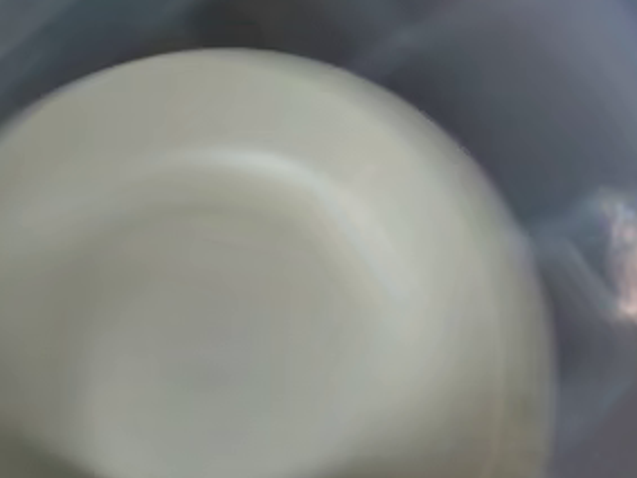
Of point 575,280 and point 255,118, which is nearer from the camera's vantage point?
point 255,118

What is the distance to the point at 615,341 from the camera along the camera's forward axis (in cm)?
34.4

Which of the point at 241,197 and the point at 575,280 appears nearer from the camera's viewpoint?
the point at 241,197

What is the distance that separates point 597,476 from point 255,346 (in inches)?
6.69

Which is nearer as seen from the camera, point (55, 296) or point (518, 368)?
point (55, 296)

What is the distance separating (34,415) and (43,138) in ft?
0.309

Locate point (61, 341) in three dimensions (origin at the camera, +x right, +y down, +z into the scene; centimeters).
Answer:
(-8.8, 3.5, 24.0)

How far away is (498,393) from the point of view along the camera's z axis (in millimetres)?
266

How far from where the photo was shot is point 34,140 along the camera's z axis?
0.725 ft

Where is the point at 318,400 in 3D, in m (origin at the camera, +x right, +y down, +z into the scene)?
(-0.001, 0.060, 0.274)

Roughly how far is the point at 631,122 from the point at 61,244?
0.248 metres

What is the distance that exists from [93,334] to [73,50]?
0.113 m

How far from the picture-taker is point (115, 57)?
11.09 inches

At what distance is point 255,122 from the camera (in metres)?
0.251

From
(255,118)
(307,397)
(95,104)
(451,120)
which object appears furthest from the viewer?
(451,120)

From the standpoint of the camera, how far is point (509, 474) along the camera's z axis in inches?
10.18

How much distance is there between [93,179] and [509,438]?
165 mm

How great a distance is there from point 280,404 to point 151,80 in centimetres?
12.5

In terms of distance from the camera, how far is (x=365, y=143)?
0.261 metres

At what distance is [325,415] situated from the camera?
274 mm

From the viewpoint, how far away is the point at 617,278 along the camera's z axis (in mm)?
345

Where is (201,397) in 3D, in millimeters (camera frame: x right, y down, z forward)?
(-43, 58, 262)

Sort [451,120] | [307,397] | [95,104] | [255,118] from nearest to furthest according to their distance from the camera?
1. [95,104]
2. [255,118]
3. [307,397]
4. [451,120]
